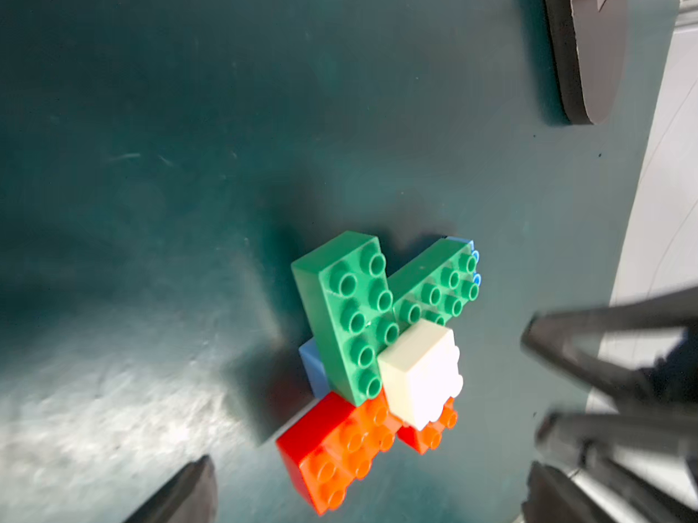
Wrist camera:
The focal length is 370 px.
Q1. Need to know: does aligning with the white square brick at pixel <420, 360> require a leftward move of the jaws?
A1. no

